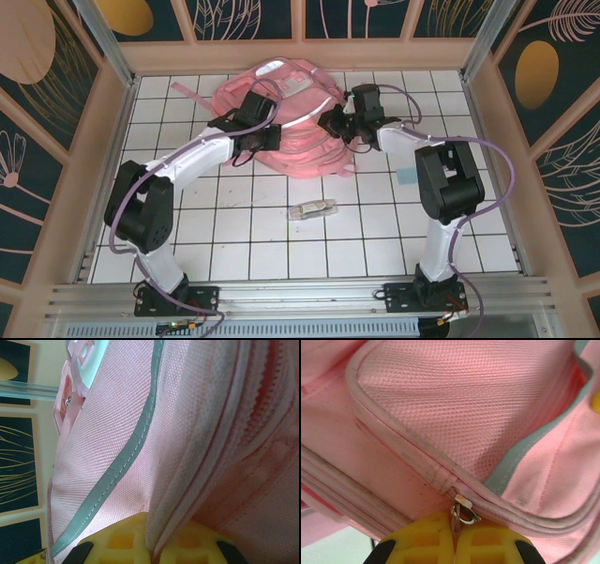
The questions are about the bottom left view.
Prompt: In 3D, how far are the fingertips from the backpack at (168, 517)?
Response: 0.032 m.

